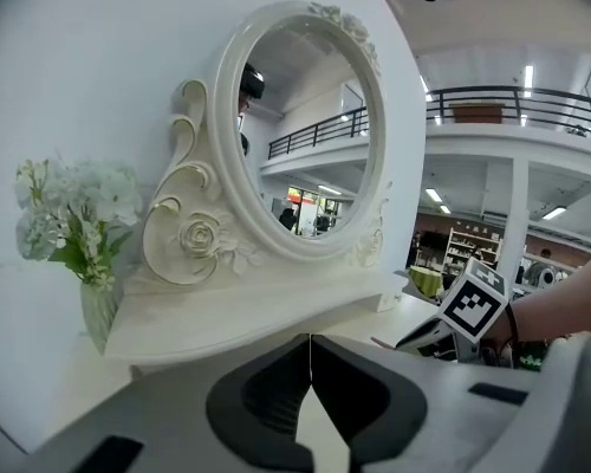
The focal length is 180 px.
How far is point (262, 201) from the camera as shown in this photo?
1.014 ft

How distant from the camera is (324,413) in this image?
0.555 ft

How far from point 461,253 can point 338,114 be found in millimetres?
5711

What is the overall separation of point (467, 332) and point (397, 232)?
0.71 meters

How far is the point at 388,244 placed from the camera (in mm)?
694

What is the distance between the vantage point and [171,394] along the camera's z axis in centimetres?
15.2

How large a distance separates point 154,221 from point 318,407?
33.9 cm

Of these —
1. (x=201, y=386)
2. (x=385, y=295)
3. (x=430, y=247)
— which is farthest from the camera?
(x=430, y=247)

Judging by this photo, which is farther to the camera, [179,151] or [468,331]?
[179,151]

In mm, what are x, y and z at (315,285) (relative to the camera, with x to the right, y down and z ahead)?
(44, 112, 395)

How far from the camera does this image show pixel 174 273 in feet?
0.81

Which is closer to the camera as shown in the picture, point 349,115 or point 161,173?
point 161,173

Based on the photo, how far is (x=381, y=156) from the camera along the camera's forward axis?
52.2 cm

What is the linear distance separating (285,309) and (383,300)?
346 millimetres

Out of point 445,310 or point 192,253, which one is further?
point 192,253

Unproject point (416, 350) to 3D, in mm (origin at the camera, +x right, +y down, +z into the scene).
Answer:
(177, 167, 199)

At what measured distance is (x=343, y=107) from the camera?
148.11 inches

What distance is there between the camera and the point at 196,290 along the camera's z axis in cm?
27.3

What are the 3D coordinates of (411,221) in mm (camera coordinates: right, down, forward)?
(690, -97, 942)

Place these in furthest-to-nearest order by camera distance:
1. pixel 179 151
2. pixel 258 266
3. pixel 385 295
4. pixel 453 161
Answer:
pixel 453 161 > pixel 385 295 > pixel 258 266 > pixel 179 151

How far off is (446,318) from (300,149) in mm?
4829

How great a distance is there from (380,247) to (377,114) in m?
0.46

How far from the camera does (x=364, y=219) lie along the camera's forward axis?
506mm
